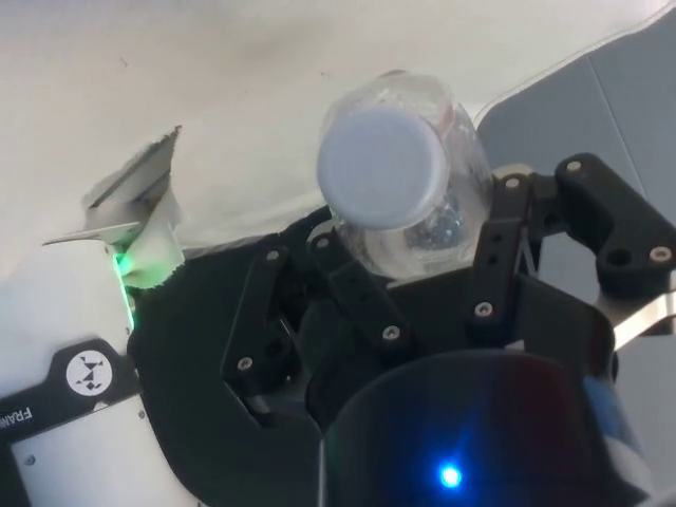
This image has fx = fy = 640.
Prompt: Need the closer of the point at (451, 39) and the point at (132, 123) to the camera. Answer in a sentence.
Response: The point at (132, 123) sits closer.

Prompt: Compared to the point at (89, 49), how much farther from the lens is the point at (579, 149)? Report lengths in cm. Tell me briefly.
Response: By about 94.1 cm.

Prompt: How far is the point at (2, 463) from me, looking through this camera? Report lengths in cm. Tell me briefly.
Response: Maybe 51.1 cm.

Prompt: The point at (2, 463) and the point at (579, 149): distance? Report lengths in cm. Tell me briefly.
Response: Roughly 109.1 cm in a straight line.

Prompt: Estimate, in the real 3D scene, the distance from the point at (137, 263) to the point at (451, 39). Report lengths in cm. Tell me briefly.
Response: Approximately 35.9 cm.

Prompt: If I'm looking through this camera, how far away is the point at (30, 311)? Report lengths in cm. Answer in a sentence.
Response: It's roughly 51.4 cm from the lens.

Prompt: How far into the scene is the point at (137, 263), counting from the camera? Report lengths in cm. Answer in a sentence.
Response: The point at (137, 263) sits about 62.7 cm away.

Prompt: The point at (132, 123) to the point at (30, 311), how far? Report lengths in cm. Tell me briefly.
Response: approx 20.9 cm

